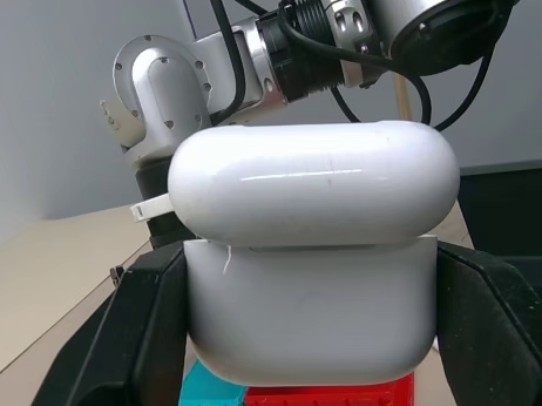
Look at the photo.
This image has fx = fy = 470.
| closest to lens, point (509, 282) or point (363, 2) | Point (509, 282). |
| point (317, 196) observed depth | 7.6 centimeters. |
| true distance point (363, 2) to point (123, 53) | 14.1 centimeters. |
